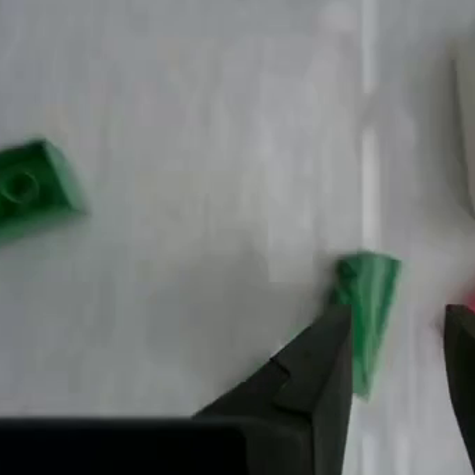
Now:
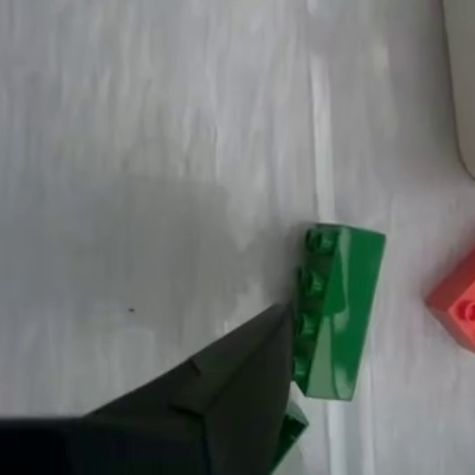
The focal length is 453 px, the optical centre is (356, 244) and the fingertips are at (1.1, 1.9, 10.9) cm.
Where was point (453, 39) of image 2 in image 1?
[464, 114]
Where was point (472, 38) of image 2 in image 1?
out of view
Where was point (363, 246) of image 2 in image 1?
[383, 270]
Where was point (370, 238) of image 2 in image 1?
[388, 263]
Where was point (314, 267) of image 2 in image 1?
[342, 285]
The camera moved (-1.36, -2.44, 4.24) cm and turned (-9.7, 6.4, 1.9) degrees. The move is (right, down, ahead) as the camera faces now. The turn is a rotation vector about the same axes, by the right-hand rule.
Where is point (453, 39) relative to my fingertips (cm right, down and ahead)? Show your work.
Same point in image 1: (464, 114)
Lens distortion: small
With the camera's turn undone = (464, 114) rotated by (9.7, -6.4, -1.9) degrees = (411, 27)
Disparity in x = 411 - 453 = -42 px
Pixels from centre = 411 - 356 = 55 px
Depth = (focal length * move right - pixels from centre * move ahead) / disparity = (453 * (-1.36) - 55 * 4.24) / (-42) = (-616.08 - 233.2) / (-42) = -849.28 / (-42) = 20.2 cm
Right of the camera = (x - centre x) * depth / focal length = (453 - 356) * 20.2 / 453 = 4.3 cm
Down from the camera = (y - centre y) * depth / focal length = (39 - 244) * 20.2 / 453 = -9.1 cm
From the fingertips = (right, down, depth) - fingertips = (4.3, -9.1, 20.2) - (1.1, 1.9, 10.9) = (3.2, -11.0, 9.3) cm
If I closed now, would that point be between the fingertips? no
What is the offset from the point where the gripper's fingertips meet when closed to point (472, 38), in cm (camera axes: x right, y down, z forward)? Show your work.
Same point in image 1: out of view, so can't triangulate
Depth ≈ 18.9 cm
Right of the camera = (x - centre x) * depth / focal length = (472 - 356) * 18.9 / 453 = 4.8 cm
Down from the camera = (y - centre y) * depth / focal length = (38 - 244) * 18.9 / 453 = -8.6 cm
From the fingertips = (right, down, depth) - fingertips = (4.8, -8.6, 18.9) - (1.1, 1.9, 10.9) = (3.7, -10.5, 8.0) cm
If I closed now, would that point be between the fingertips? no
